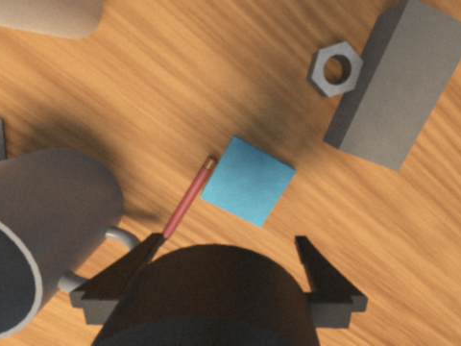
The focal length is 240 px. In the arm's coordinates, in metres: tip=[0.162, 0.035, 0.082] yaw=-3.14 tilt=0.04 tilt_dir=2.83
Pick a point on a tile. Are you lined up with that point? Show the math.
Tile: at (247, 182)
Spot straight below the gripper: (232, 195)
Offset right in the picture ≈ 0.012 m
Offset up in the picture ≈ 0.012 m
Picture right, in the arm's axes = (cos(yaw), sin(yaw)) = (cos(-3.14), sin(-3.14)) = (-1.000, -0.002)
Picture up, in the arm's axes = (-sin(yaw), cos(yaw)) = (0.002, -1.000)
Move = offset right × picture right + offset up × picture up = 0.012 × (-1.000, -0.002) + 0.012 × (0.002, -1.000) = (-0.012, -0.012) m
New position = tip + move = (0.162, 0.035) + (-0.012, -0.012) = (0.150, 0.023) m
Distance to move = √((-0.012)² + (-0.012)²) = 0.017 m
Lined up (within 0.02 m)? 0.017 < 0.02, so yes
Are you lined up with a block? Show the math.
Block: at (398, 83)
Spot straight below the gripper: (232, 195)
Offset right in the picture ≈ 0.106 m
Offset up in the picture ≈ 0.090 m
Picture right, in the arm's axes = (cos(yaw), sin(yaw)) = (cos(-3.14), sin(-3.14)) = (-1.000, -0.002)
Picture up, in the arm's axes = (-sin(yaw), cos(yaw)) = (0.002, -1.000)
Move = offset right × picture right + offset up × picture up = 0.106 × (-1.000, -0.002) + 0.090 × (0.002, -1.000) = (-0.106, -0.090) m
New position = tip + move = (0.162, 0.035) + (-0.106, -0.090) = (0.056, -0.055) m
Distance to move = √((-0.106)² + (-0.090)²) = 0.139 m
Lined up (within 0.02 m)? 0.139 ≥ 0.02, so no
